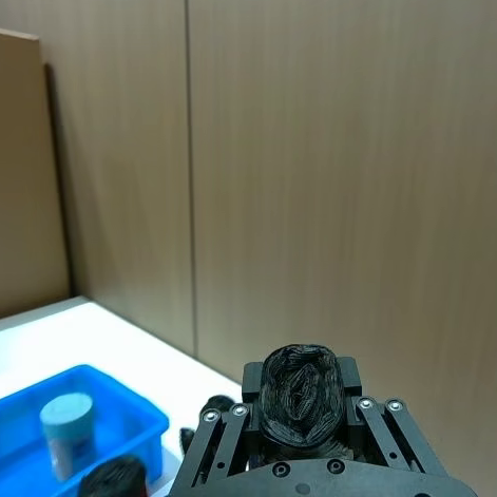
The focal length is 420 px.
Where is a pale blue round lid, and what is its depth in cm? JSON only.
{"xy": [65, 417], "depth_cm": 42.0}
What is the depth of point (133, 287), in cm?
75.1
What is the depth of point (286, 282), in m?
0.52
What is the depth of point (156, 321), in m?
0.73
